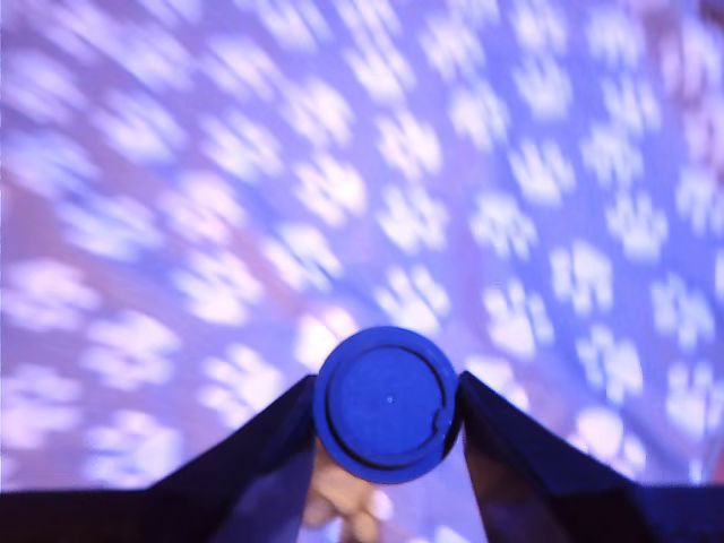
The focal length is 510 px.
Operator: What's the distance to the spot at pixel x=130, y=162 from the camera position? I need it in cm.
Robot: Its depth is about 23.7 cm.
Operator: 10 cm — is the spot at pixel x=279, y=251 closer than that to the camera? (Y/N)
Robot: N
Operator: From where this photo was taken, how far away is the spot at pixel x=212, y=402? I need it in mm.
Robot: Maybe 209 mm.
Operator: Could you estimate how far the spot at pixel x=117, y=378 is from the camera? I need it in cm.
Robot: That's 20.8 cm.
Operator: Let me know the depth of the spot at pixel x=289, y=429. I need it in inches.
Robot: I'd estimate 3.9 in.
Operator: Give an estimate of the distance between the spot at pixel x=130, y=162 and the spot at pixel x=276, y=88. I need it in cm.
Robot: Around 7.9 cm.
